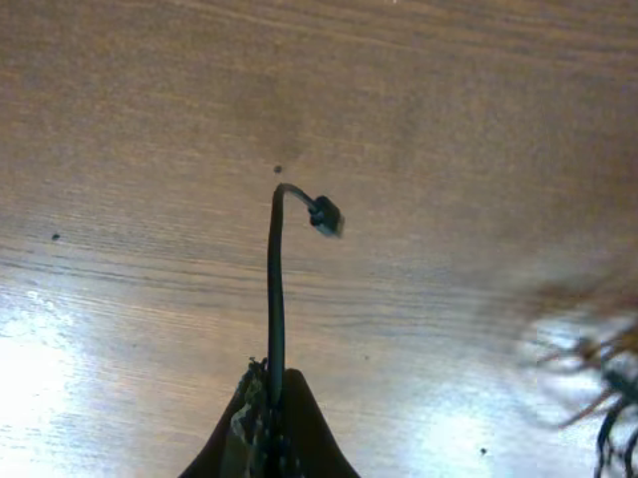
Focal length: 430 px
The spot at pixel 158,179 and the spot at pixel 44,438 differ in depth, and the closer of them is the spot at pixel 158,179.
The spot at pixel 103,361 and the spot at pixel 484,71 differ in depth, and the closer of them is the spot at pixel 484,71.
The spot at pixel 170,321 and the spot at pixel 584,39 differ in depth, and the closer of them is the spot at pixel 584,39.
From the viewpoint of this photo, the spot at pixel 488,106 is 24.6 centimetres away.
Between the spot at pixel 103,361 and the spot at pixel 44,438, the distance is 8.6 centimetres.
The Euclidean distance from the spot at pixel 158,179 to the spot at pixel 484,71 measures 19.3 centimetres.
